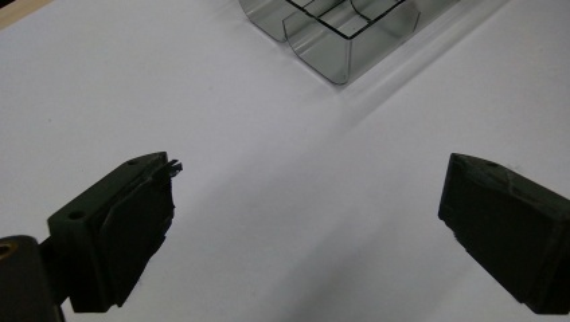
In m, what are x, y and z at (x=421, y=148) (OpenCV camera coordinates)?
(0.078, -0.007, 0.166)

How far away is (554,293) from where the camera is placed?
0.06 metres

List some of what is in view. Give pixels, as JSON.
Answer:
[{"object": "organizer box", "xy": [350, 32]}]

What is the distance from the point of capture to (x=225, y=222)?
164mm

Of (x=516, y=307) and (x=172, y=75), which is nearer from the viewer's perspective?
(x=516, y=307)

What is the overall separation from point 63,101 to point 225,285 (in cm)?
20.0

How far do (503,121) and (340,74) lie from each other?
0.319 ft

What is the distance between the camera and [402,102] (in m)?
0.18

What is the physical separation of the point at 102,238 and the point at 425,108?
177 millimetres

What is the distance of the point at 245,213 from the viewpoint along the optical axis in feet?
0.54

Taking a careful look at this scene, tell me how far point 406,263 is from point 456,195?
0.07 metres

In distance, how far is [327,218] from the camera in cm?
15.6

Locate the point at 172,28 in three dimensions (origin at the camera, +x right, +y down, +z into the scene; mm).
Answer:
(-97, -114, 250)

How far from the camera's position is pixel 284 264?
148 mm

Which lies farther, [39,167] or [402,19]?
[39,167]

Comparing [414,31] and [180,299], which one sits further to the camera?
[414,31]

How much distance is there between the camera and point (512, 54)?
185mm

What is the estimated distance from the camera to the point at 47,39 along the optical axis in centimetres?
27.1
